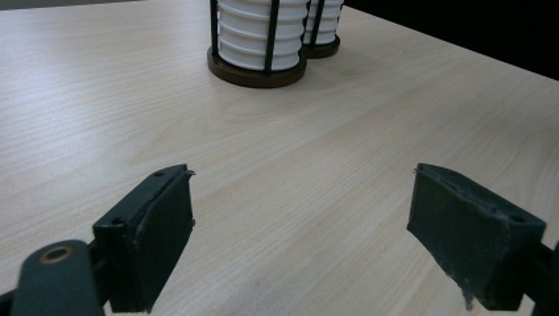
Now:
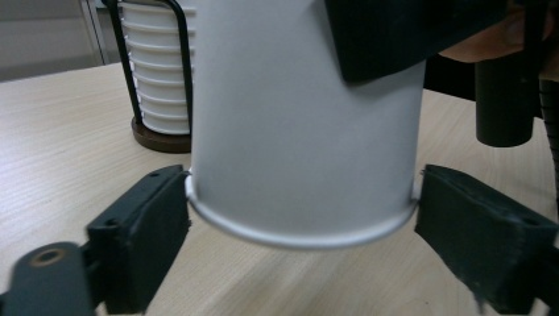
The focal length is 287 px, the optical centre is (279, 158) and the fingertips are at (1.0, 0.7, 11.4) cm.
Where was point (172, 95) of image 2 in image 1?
[253, 29]
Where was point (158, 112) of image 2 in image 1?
[237, 44]
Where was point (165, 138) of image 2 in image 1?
[240, 72]
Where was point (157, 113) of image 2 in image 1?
[235, 46]
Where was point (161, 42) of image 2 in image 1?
out of view
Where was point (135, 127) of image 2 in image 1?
[210, 57]
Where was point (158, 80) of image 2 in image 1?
[242, 12]
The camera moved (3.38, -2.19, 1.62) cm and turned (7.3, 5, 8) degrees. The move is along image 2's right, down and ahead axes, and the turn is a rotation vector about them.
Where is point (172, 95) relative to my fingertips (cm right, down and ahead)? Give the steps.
Same point in image 1: (253, 29)
Lens distortion: small
With the camera's turn undone = (253, 29) rotated by (-7.3, -5, -8) degrees = (215, 76)
Parallax in x = 215 - 172 = 43 px
Pixels from centre = 215 - 279 = -64 px
Depth = (focal length × move right - pixels from centre × move ahead) / parallax = (287 × 3.38 - (-64) × 1.62) / 43 = (970.06 - (-103.68)) / 43 = 1073.74 / 43 = 25.0 cm
Right of the camera = (x - centre x) × depth / focal length = (172 - 279) × 25.0 / 287 = -9.3 cm
Down from the camera = (y - centre y) × depth / focal length = (95 - 158) × 25.0 / 287 = -5.5 cm
From the fingertips = (right, down, depth) - fingertips = (-9.3, -5.5, 25.0) - (1.0, 0.7, 11.4) = (-10.3, -6.2, 13.6) cm
Between the fingers? no
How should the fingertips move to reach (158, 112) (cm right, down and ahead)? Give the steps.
Same point in image 1: (237, 44)
Lens distortion: small
With the camera's turn undone = (237, 44) rotated by (-7.3, -5, -8) degrees = (201, 91)
Parallax in x = 201 - 158 = 43 px
Pixels from centre = 201 - 279 = -78 px
Depth = (focal length × move right - pixels from centre × move ahead) / parallax = (287 × 3.38 - (-78) × 1.62) / 43 = (970.06 - (-126.36)) / 43 = 1096.42 / 43 = 25.5 cm
Right of the camera = (x - centre x) × depth / focal length = (158 - 279) × 25.5 / 287 = -10.8 cm
Down from the camera = (y - centre y) × depth / focal length = (112 - 158) × 25.5 / 287 = -4.1 cm
From the fingertips = (right, down, depth) - fingertips = (-10.8, -4.1, 25.5) - (1.0, 0.7, 11.4) = (-11.8, -4.8, 14.1) cm
Between the fingers? no
